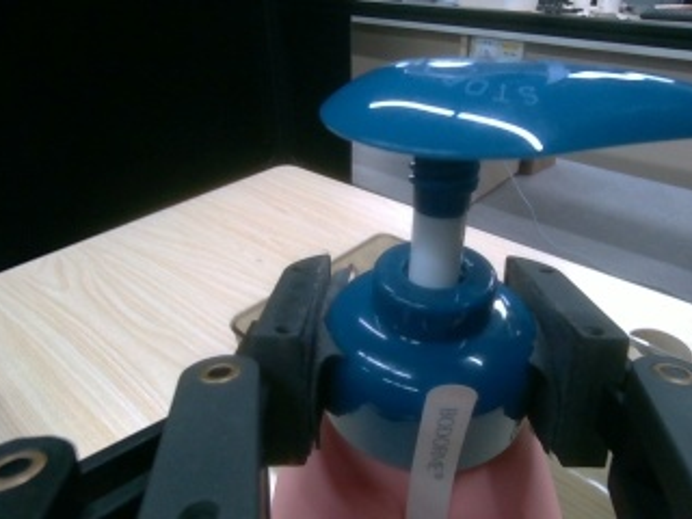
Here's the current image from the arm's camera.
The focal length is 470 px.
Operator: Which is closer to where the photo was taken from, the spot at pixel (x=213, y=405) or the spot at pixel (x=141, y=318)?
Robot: The spot at pixel (x=213, y=405)
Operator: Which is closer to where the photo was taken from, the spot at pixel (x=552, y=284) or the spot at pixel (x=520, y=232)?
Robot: The spot at pixel (x=552, y=284)
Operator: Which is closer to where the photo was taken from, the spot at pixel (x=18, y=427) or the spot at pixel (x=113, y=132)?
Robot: The spot at pixel (x=18, y=427)
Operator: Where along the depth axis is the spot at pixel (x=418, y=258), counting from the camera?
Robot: Approx. 7.4 cm
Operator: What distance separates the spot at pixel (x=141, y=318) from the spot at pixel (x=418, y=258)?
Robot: Approx. 40.5 cm
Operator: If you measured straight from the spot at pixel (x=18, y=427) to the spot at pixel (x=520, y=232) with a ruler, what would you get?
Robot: Approx. 172.4 cm
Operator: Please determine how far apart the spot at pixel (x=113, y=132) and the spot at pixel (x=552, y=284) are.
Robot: Approx. 117.4 cm
